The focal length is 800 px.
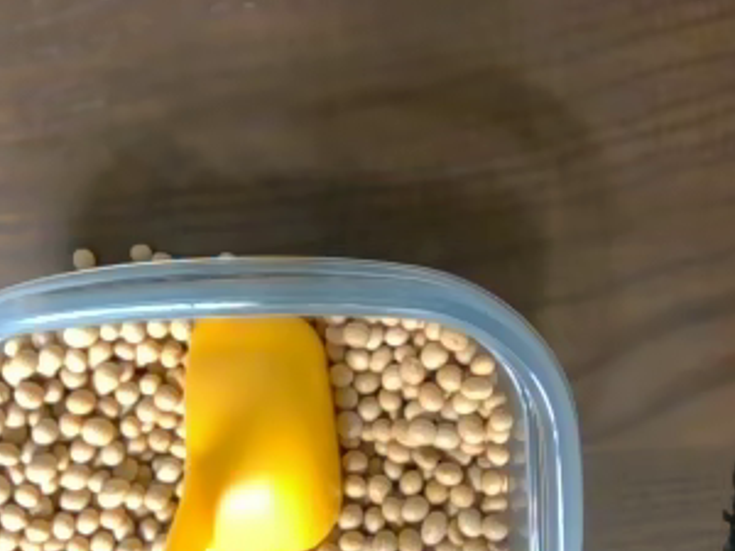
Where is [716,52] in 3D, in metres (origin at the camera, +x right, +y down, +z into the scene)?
(0.098, -0.063, 0.233)

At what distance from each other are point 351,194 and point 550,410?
94mm

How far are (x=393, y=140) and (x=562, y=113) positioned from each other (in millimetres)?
49

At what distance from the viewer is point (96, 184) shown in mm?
238

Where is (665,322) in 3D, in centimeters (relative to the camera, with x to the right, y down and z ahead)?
(8.9, 1.4, 24.7)

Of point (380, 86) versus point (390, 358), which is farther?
point (380, 86)

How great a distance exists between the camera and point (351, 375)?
202 mm

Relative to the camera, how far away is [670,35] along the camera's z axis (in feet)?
0.763

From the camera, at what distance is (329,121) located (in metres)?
0.235

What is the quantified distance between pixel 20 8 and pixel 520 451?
18.9cm

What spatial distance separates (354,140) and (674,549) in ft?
0.540

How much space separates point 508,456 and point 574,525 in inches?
0.96

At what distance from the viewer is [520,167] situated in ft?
0.782

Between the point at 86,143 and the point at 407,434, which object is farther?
the point at 86,143

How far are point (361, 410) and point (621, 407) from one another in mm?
93

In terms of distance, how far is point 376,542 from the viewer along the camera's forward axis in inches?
8.02

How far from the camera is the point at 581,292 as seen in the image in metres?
0.245

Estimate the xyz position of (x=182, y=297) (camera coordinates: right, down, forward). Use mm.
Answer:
(-41, 5, 174)

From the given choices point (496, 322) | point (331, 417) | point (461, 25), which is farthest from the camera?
point (461, 25)

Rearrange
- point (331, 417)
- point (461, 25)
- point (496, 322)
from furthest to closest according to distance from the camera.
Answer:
point (461, 25) > point (331, 417) > point (496, 322)

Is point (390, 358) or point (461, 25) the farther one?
point (461, 25)

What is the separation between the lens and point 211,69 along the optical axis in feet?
0.763

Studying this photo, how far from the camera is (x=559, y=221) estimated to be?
241 millimetres
